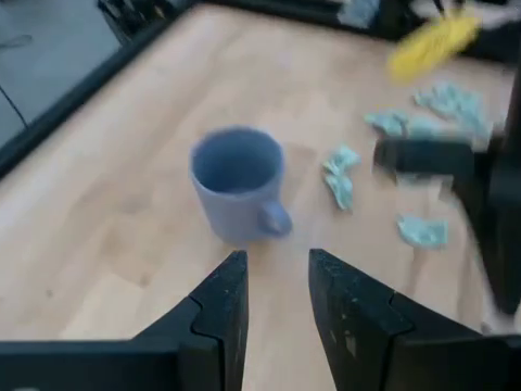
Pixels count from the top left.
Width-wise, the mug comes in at 76 millimeters.
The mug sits 372 millimeters from the camera.
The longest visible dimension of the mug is 119 millimeters.
